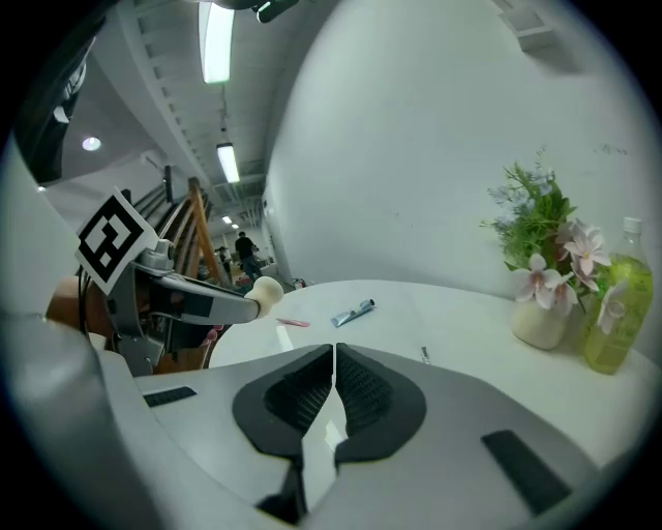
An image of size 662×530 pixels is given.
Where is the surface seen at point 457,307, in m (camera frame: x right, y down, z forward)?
(0.265, 0.082, 0.292)

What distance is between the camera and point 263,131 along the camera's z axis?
1.854m

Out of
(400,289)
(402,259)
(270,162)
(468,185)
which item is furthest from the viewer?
(270,162)

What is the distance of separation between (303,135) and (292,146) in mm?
320

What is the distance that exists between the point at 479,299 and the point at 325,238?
3.154 ft

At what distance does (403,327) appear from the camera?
0.293 metres

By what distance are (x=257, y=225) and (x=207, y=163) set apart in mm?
2751

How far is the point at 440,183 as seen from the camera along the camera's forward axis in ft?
1.111

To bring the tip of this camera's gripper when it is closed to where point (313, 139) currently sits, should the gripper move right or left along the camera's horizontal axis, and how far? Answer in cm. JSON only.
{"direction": "left", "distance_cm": 14.0}

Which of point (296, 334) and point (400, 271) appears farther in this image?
point (400, 271)

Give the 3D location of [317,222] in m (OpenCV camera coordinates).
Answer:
(-0.151, -0.366, 1.147)

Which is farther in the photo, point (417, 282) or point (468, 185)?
point (417, 282)

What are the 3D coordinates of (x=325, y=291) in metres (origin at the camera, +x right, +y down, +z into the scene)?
(-0.043, 0.076, 0.571)

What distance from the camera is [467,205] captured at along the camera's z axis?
298 mm

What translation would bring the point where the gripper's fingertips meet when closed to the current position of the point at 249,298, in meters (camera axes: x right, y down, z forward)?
(-0.100, -0.019, 0.070)

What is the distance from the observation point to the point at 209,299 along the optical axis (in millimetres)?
123

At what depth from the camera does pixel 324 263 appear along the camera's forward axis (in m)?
1.269

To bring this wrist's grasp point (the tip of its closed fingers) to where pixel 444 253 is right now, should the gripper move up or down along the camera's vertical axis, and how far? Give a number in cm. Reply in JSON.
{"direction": "up", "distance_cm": 10.3}

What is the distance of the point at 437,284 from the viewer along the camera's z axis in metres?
0.437

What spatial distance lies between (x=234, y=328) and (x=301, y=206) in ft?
4.016

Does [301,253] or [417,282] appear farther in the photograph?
[301,253]

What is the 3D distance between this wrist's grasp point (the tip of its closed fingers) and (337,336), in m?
0.228

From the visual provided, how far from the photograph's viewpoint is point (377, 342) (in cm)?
27.6

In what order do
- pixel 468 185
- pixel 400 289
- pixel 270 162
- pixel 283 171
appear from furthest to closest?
pixel 270 162 > pixel 283 171 > pixel 400 289 > pixel 468 185

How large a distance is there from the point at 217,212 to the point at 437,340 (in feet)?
17.842

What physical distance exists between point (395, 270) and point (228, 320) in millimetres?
567

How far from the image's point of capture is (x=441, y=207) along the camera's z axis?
36.1cm
